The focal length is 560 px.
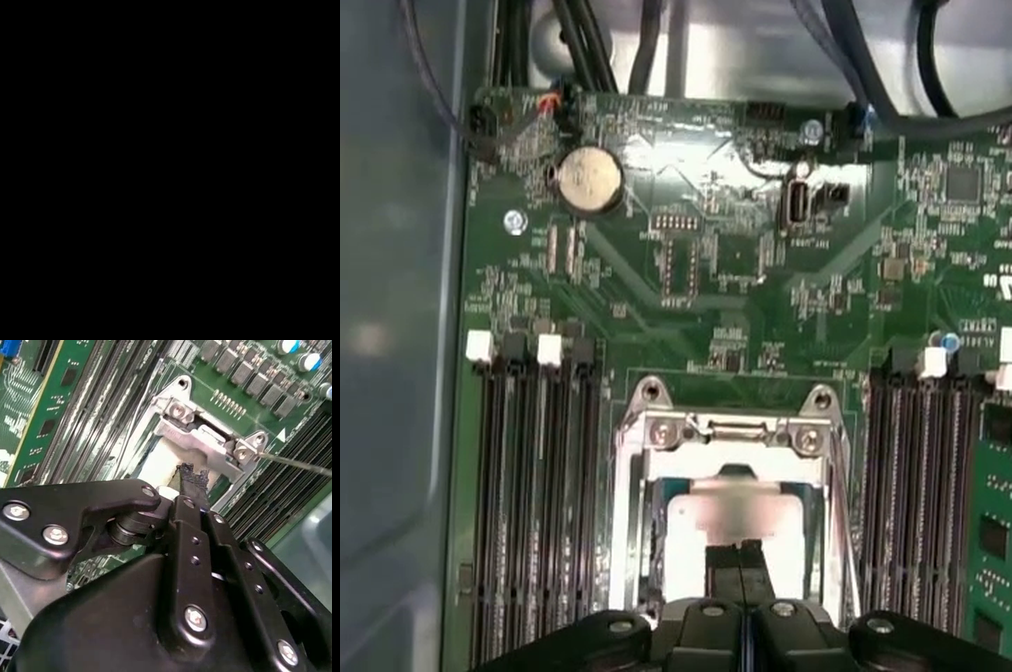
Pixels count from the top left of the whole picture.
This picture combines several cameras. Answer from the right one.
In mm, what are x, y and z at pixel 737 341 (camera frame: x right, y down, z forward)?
(20, 2, 180)

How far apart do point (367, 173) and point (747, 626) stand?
0.130 m

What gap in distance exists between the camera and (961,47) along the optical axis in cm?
19.5

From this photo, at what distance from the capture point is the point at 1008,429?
0.520 ft

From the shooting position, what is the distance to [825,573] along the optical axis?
0.177m

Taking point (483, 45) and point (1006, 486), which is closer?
point (1006, 486)

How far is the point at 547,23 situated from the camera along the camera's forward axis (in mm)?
199

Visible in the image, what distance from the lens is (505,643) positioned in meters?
0.177

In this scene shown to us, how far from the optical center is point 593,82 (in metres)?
0.192

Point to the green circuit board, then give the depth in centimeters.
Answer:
(721, 252), 18.1 centimeters

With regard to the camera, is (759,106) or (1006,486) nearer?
(1006,486)

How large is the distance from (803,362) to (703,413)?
0.037 metres

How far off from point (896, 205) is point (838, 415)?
7.2cm

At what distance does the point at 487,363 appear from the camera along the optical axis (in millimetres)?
167

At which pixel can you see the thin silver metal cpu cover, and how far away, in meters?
[726,436], 0.174 meters

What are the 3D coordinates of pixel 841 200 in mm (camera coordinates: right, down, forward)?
(52, -43, 173)

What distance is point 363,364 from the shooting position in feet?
0.439

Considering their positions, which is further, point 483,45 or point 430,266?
point 483,45

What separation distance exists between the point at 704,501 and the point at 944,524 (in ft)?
0.258
